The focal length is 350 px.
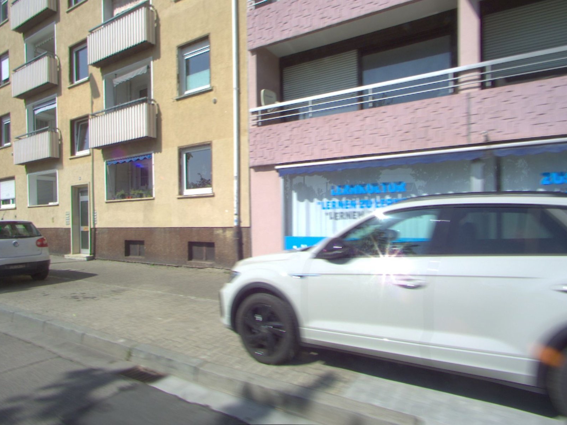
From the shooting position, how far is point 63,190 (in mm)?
13376

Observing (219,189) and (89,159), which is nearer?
(219,189)

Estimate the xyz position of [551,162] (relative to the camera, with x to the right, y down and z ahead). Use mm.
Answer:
(4645, -831, 6169)

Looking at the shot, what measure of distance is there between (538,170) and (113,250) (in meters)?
11.8

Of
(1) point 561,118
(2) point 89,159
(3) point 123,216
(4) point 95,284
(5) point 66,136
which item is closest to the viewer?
(1) point 561,118

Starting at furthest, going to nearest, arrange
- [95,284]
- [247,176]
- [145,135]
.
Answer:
[145,135]
[247,176]
[95,284]

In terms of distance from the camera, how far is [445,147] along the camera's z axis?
6543mm

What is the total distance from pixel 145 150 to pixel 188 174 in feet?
6.04

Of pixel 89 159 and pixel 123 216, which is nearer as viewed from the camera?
pixel 123 216

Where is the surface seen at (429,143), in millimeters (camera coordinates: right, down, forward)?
(2780, -1257, 6727)

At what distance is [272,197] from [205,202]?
2133 mm

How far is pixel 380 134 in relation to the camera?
7.17 m

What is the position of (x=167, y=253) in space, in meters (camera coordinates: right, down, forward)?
(-3.49, 1.18, 10.32)

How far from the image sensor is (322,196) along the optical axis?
814 centimetres

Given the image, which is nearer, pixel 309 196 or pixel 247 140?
pixel 309 196

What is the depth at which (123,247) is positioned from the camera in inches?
450

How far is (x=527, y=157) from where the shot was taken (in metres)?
6.32

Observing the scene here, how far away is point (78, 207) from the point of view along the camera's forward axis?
1315cm

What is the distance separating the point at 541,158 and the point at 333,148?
3.72 meters

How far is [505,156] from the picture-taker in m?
5.99

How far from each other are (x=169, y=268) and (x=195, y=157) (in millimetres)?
3715

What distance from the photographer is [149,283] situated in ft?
25.1

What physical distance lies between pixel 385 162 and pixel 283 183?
8.06ft
